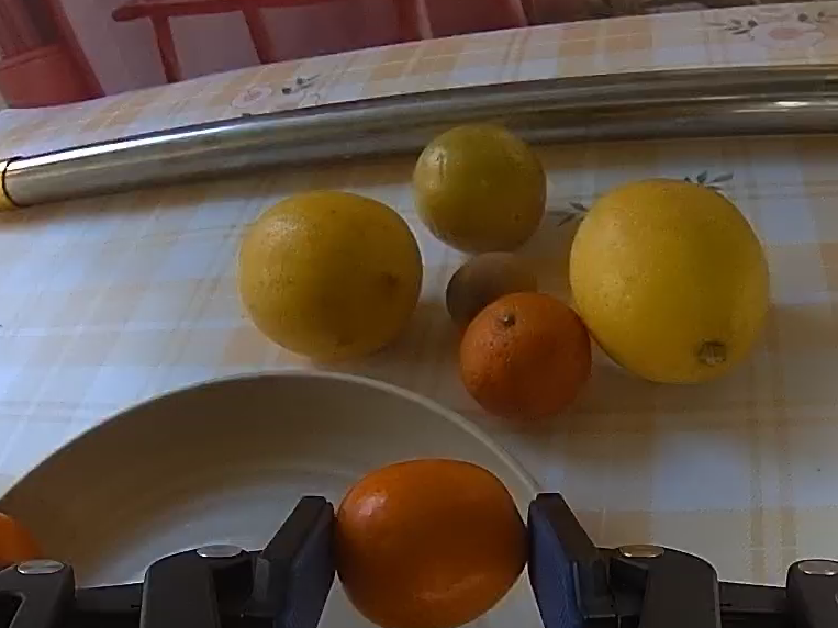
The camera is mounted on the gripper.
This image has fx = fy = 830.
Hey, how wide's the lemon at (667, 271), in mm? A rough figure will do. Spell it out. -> Fifty-four millimetres
